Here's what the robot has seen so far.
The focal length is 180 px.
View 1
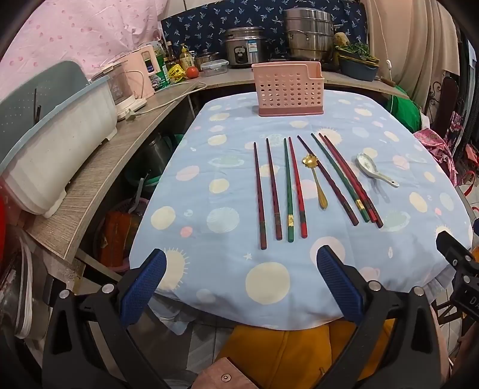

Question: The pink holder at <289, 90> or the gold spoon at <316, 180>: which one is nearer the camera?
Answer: the gold spoon

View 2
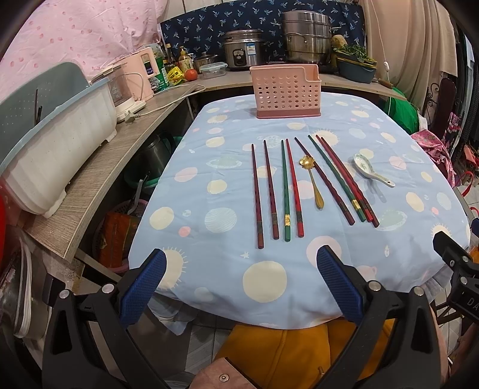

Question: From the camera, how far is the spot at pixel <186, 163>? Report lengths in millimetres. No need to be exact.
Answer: 386 mm

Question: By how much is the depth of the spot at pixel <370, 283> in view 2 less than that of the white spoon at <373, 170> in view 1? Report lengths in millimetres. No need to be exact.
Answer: 211 mm

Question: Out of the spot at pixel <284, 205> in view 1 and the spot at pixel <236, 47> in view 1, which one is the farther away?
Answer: the spot at pixel <236, 47> in view 1

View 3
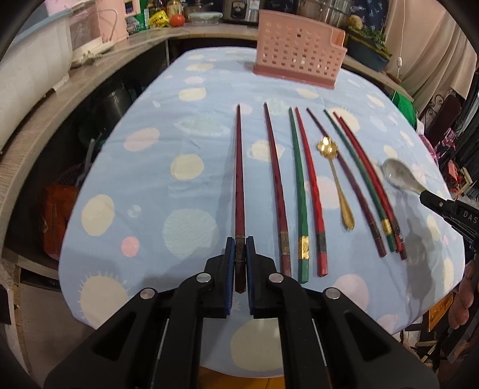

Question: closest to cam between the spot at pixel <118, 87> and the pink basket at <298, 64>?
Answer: the pink basket at <298, 64>

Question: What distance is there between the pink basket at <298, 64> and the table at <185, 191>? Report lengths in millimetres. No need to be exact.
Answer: 328 mm

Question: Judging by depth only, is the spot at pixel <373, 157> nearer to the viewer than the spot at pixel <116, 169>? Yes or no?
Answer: no

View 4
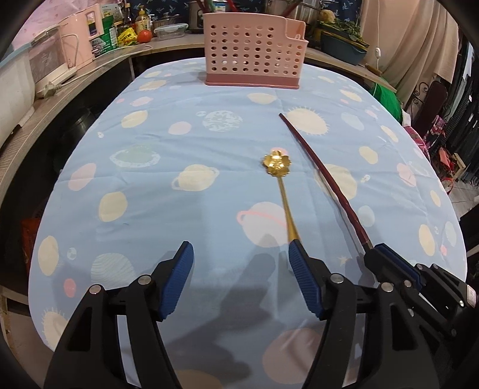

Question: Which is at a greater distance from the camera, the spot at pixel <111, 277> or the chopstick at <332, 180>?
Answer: the chopstick at <332, 180>

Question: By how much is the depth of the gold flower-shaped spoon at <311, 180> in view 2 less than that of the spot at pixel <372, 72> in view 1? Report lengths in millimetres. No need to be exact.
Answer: 286 mm

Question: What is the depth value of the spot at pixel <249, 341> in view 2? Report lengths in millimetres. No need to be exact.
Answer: 183 mm

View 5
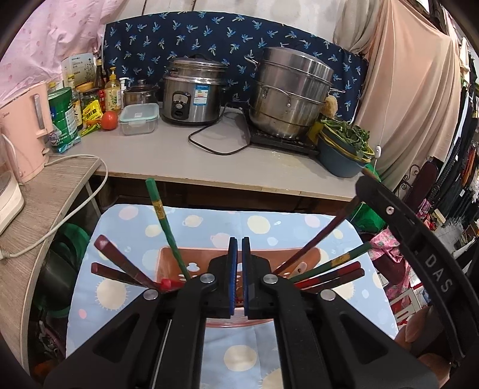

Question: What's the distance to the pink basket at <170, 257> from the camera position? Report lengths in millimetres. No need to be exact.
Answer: 185 mm

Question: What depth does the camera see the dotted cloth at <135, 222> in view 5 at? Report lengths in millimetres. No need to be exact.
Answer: 351 mm

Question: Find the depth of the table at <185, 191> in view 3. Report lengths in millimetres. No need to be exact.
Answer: 168 mm

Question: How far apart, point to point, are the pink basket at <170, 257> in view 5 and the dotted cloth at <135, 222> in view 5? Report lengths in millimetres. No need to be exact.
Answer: 225 mm

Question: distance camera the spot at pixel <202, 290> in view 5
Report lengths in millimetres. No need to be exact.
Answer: 69 mm

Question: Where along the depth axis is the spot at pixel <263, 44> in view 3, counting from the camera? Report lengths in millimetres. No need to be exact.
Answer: 264 mm

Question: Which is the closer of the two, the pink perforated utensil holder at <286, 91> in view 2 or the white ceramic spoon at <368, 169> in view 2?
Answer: the white ceramic spoon

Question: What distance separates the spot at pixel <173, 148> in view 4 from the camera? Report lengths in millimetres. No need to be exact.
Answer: 194 mm

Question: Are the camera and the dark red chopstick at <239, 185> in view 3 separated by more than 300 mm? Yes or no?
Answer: no

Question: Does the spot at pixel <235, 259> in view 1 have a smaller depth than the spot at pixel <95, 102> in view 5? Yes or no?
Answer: yes

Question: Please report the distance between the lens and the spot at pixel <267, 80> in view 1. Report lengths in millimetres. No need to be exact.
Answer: 395 mm

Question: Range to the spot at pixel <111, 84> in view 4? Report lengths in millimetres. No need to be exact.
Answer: 429 mm

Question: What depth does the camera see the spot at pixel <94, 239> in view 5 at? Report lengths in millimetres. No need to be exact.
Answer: 289 mm

